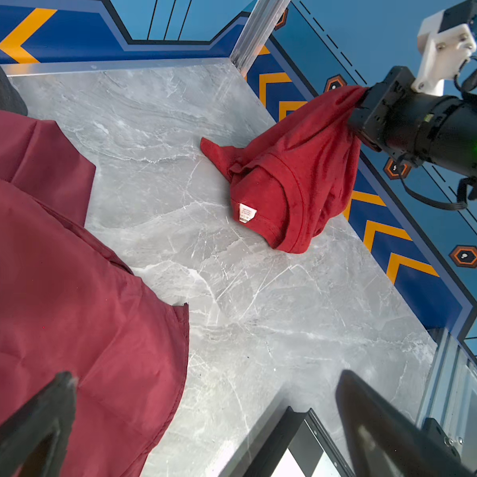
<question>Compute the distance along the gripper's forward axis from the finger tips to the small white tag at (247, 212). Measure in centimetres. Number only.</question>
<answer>30.8</answer>
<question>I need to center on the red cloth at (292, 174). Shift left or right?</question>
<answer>right</answer>
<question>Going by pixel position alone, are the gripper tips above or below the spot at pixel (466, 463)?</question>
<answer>above</answer>
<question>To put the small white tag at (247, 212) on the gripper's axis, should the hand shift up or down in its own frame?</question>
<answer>down</answer>
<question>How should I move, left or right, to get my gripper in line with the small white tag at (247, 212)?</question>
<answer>right</answer>
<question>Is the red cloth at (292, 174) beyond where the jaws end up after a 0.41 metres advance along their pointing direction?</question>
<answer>no</answer>
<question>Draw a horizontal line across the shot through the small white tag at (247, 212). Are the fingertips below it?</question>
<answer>yes</answer>
